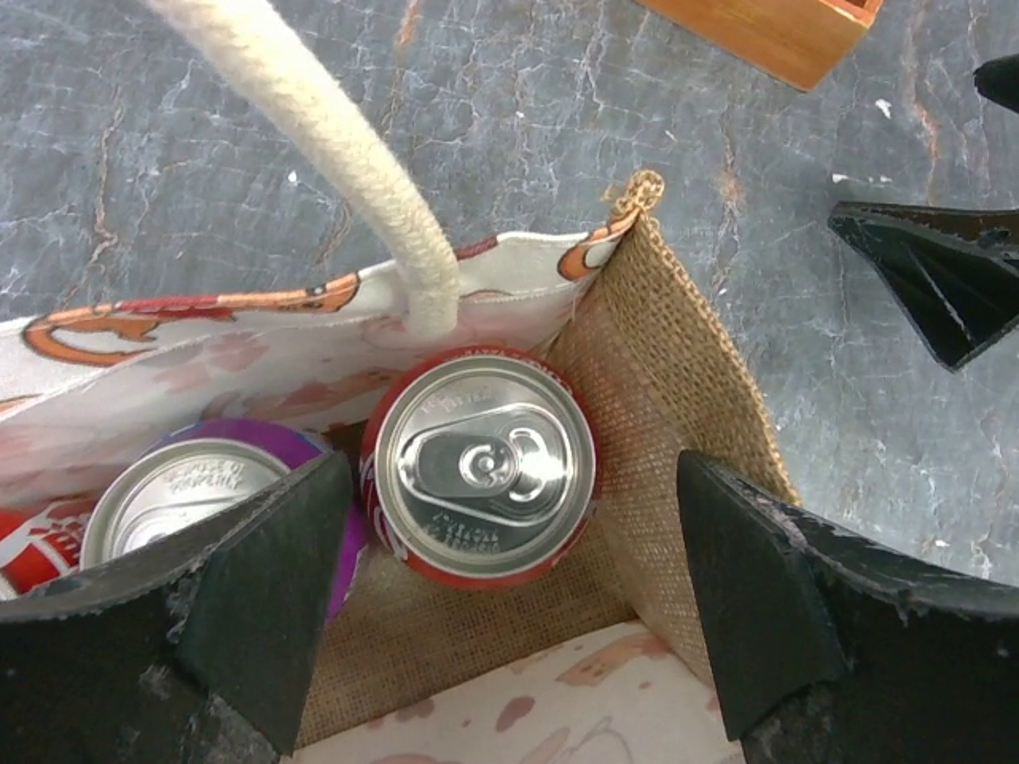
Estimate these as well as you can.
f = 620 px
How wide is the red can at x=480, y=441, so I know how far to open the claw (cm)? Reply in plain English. About 5.7cm, judging by the image.
